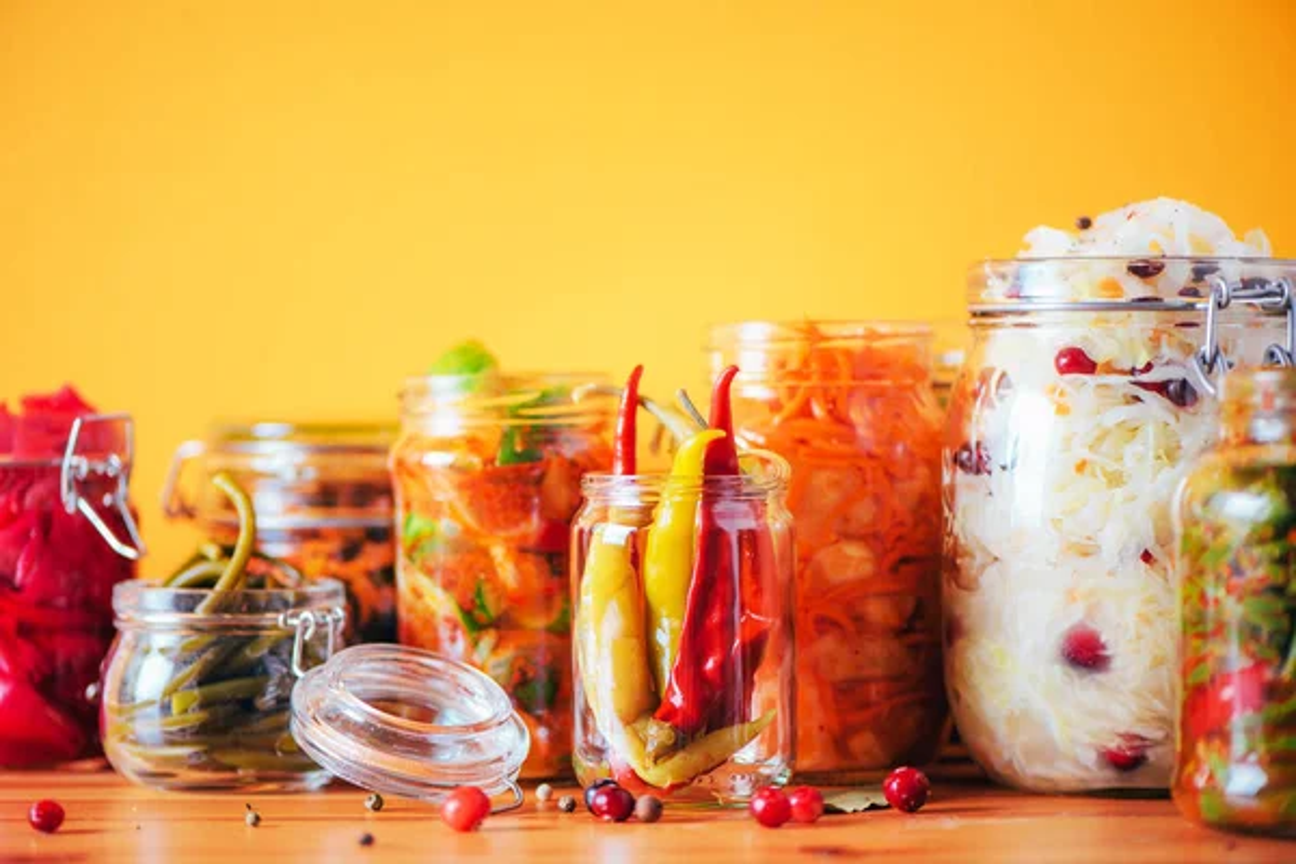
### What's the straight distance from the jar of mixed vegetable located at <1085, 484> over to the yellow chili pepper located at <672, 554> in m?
Roughly 0.130 metres.

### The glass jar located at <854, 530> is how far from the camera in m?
Roughly 0.867 metres.

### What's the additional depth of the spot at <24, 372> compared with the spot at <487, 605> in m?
Roughly 0.201 metres.

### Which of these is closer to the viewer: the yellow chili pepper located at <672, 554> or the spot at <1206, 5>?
The yellow chili pepper located at <672, 554>.

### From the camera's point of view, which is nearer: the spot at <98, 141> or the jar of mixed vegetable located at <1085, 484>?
The jar of mixed vegetable located at <1085, 484>.

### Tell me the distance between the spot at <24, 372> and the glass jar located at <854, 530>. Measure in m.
Roughly 0.390 metres.

